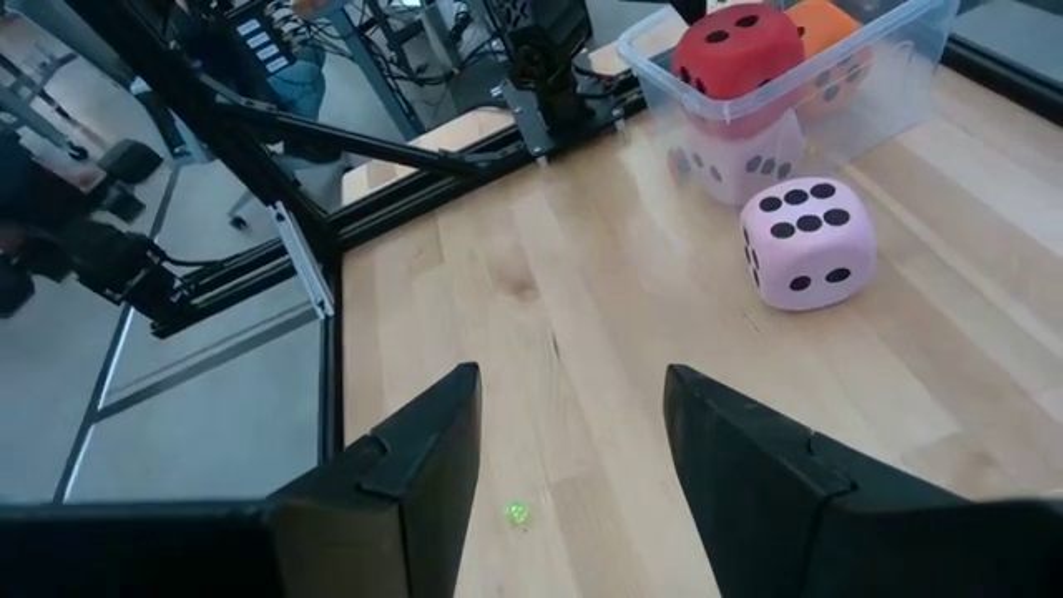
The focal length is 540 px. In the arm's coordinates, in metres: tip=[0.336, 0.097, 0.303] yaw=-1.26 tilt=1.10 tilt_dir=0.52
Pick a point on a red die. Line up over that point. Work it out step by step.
Red die: pixel (739, 47)
Going straight down, the gripper lands: below the picture
Gap right in the picture: about 0.105 m
Gap up in the picture: about 0.361 m
Picture right, in the arm's axes = (cos(yaw), sin(yaw)) = (cos(-1.26), sin(-1.26)) = (0.306, -0.952)
Picture up, in the arm's axes = (-sin(yaw), cos(yaw)) = (0.952, 0.306)
Move = gap right * picture right + gap up * picture up = 0.105 * (0.306, -0.952) + 0.361 * (0.952, 0.306) = (0.376, 0.011) m
Target = tip + move = (0.336, 0.097) + (0.376, 0.011) = (0.712, 0.108) m
Length of the move = sqrt(0.376^2 + 0.011^2) = 0.376 m
Lined up before moving (within 0.02 m)? 0.376 >= 0.02, so no
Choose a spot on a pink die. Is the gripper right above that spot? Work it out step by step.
Pink die: pixel (806, 223)
Going straight down, the gripper lands: below the picture
Gap right in the picture: about 0.115 m
Gap up in the picture: about 0.244 m
Picture right, in the arm's axes = (cos(yaw), sin(yaw)) = (cos(-1.26), sin(-1.26)) = (0.306, -0.952)
Picture up, in the arm's axes = (-sin(yaw), cos(yaw)) = (0.952, 0.306)
Move = gap right * picture right + gap up * picture up = 0.115 * (0.306, -0.952) + 0.244 * (0.952, 0.306) = (0.267, -0.035) m
Target = tip + move = (0.336, 0.097) + (0.267, -0.035) = (0.603, 0.062) m
Length of the move = sqrt(0.267^2 + (-0.035)^2) = 0.269 m
Lined up (within 0.02 m)? 0.269 >= 0.02, so no
